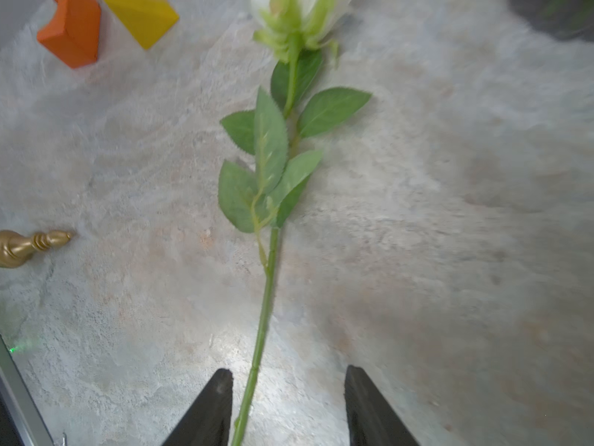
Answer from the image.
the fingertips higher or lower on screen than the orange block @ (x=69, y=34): lower
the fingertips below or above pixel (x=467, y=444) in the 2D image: above
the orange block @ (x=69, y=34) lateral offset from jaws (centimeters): left 20.9
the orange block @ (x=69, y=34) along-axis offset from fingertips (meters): 0.221
